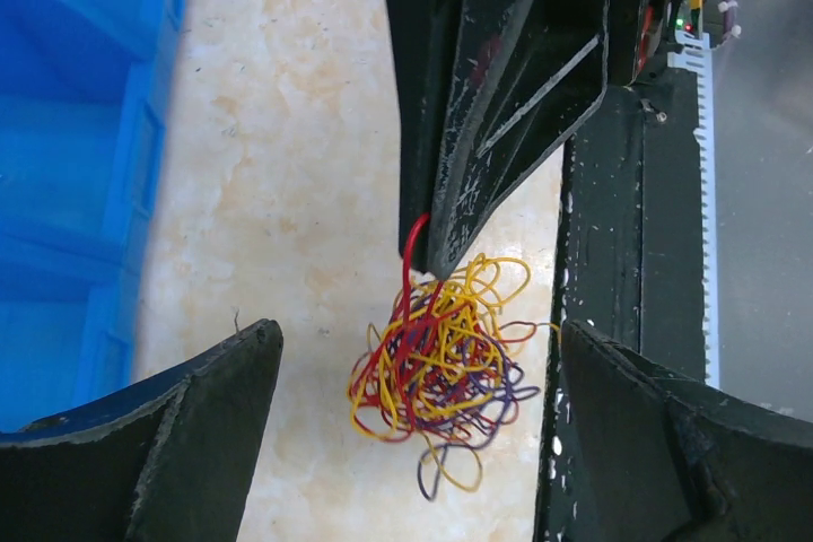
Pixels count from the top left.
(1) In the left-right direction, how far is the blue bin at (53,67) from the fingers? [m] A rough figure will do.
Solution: 0.25m to the left
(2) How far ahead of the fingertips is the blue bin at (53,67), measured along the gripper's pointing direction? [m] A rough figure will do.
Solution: 0.23m
